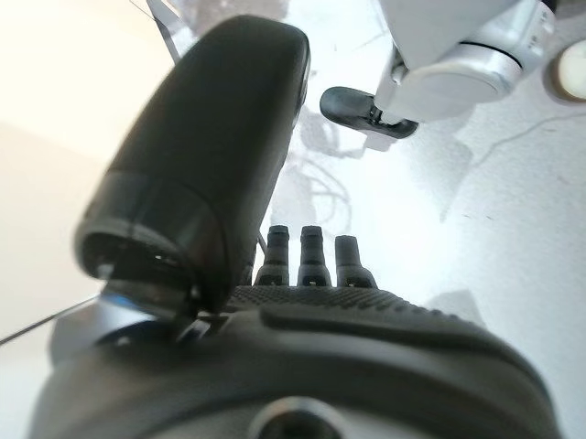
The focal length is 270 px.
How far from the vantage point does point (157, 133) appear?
0.177 feet

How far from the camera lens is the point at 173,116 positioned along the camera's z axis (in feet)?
0.18

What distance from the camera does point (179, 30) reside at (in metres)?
0.66

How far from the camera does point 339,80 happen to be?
61.4 centimetres

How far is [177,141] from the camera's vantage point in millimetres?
53

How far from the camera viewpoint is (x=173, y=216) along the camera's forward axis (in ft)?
0.16

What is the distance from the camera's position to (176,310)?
55 millimetres

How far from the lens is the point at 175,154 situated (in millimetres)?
52

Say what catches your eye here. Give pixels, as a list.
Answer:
- palm (302,352)
